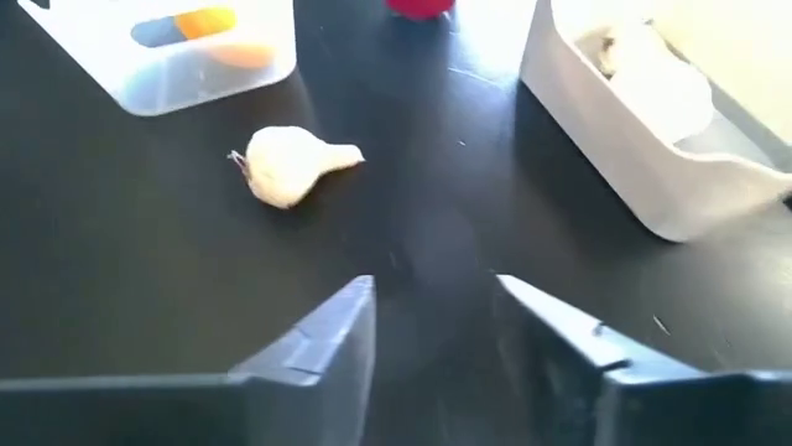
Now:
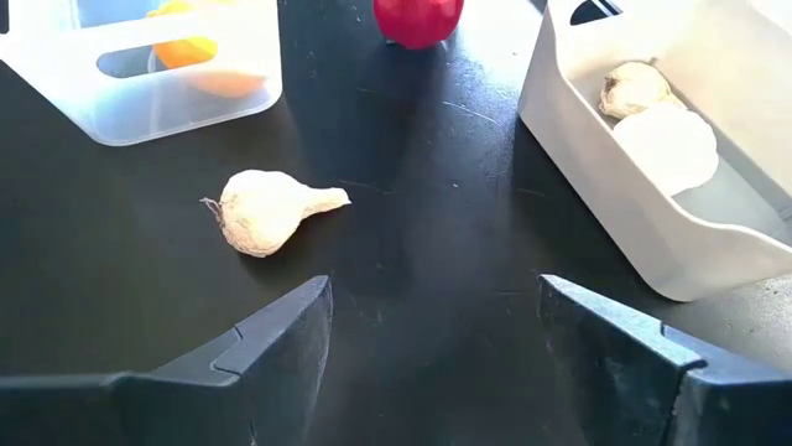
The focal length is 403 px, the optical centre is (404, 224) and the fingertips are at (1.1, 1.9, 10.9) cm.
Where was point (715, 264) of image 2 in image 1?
[707, 198]
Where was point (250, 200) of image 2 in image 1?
[272, 155]
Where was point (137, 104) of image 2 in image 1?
[164, 75]
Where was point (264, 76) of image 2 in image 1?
[276, 47]
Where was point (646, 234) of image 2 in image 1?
[641, 176]
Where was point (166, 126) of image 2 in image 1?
[190, 97]
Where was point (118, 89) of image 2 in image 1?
[147, 59]
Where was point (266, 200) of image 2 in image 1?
[287, 155]
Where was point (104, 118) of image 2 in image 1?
[134, 89]
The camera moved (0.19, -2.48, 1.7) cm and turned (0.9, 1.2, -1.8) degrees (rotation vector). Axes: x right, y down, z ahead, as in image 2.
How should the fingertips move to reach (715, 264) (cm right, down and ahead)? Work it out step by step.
Match in image 1: (707, 198)
Lens distortion: small
Corrected for the turn = (707, 198) rotated by (-0.9, -1.2, 1.8) degrees = (694, 214)
Shift in y = 214 − 264 = -50 px
Pixels from centre = 214 − 224 = -10 px
Depth = (focal length × move down − pixels from centre × move ahead) ÷ shift = (403 × (-2.48) − (-10) × 1.7) ÷ (-50) = (-999.44 − (-17)) ÷ (-50) = -982.44 ÷ (-50) = 19.6 cm
Right of the camera ≈ 15.4 cm
Down from the camera ≈ 2.0 cm
From the fingertips = (right, down, depth) − fingertips = (15.4, 2.0, 19.6) − (1.1, 1.9, 10.9) = (14.3, 0.1, 8.7) cm
If I closed now, would that point be between the fingertips? no
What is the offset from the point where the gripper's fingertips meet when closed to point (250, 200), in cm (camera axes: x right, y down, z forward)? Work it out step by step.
Match in image 1: (272, 155)
Lens distortion: small
Corrected for the turn = (272, 155) rotated by (-0.9, -1.2, 1.8) degrees = (265, 157)
Shift in y = 157 − 200 = -43 px
Pixels from centre = 157 − 224 = -67 px
Depth = (focal length × move down − pixels from centre × move ahead) ÷ shift = (403 × (-2.48) − (-67) × 1.7) ÷ (-43) = (-999.44 − (-113.9)) ÷ (-43) = -885.54 ÷ (-43) = 20.6 cm
Right of the camera = (x − centre x) × depth ÷ focal length = (250 − 404) × 20.6 ÷ 403 = -7.9 cm
Down from the camera = (y − centre y) × depth ÷ focal length = (200 − 224) × 20.6 ÷ 403 = -1.2 cm
From the fingertips = (right, down, depth) − fingertips = (-7.9, -1.2, 20.6) − (1.1, 1.9, 10.9) = (-9.0, -3.1, 9.7) cm
If I closed now, would that point be between the fingertips? no
